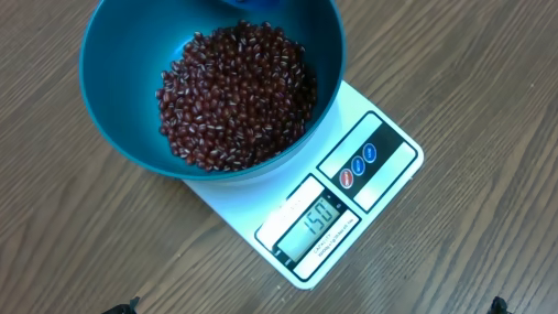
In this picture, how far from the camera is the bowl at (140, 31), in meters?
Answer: 0.259 meters
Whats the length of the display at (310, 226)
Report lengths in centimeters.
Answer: 5.2 centimeters
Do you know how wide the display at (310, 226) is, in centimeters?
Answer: 2.2 centimeters
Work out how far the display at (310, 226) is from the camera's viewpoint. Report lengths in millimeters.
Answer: 282 millimeters
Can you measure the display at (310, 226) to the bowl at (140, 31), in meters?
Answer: 0.191 meters
